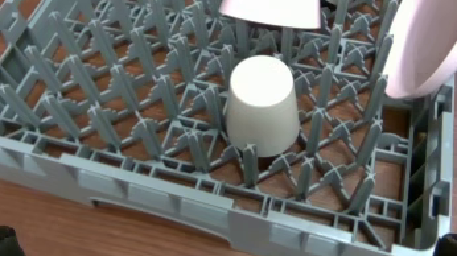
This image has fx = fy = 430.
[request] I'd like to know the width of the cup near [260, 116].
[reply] My estimate is 2.6 inches.
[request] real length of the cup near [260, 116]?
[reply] About 4.0 inches, I think.
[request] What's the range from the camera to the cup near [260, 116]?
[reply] Close to 15.2 inches.
